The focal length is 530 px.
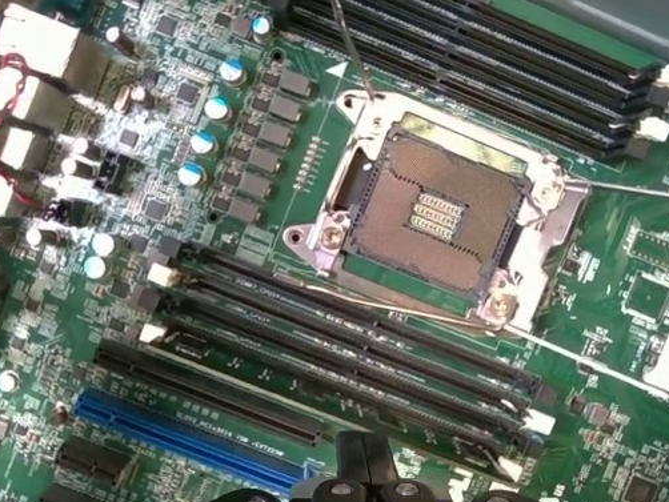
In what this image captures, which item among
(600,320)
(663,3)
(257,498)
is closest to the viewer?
(257,498)

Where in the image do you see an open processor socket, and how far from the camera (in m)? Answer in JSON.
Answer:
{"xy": [429, 212], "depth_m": 0.207}

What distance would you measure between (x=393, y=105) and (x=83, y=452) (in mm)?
178

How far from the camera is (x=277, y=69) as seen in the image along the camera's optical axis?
0.202 metres

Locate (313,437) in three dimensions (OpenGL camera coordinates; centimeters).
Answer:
(-0.8, -7.1, -20.0)

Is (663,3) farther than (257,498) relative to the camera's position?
Yes

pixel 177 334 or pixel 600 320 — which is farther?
pixel 600 320

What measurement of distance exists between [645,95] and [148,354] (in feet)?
0.694

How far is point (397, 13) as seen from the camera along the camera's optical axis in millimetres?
200

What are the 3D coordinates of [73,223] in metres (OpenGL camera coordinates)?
(-0.099, 0.011, -0.196)

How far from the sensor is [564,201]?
20.1 centimetres

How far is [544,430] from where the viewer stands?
195 mm

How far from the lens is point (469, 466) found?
0.184m

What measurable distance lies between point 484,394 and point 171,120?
0.532ft

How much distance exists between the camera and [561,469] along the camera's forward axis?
0.703ft

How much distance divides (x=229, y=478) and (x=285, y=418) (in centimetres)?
3.7

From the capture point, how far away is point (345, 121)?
0.205 m

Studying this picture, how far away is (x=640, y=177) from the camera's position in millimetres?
211
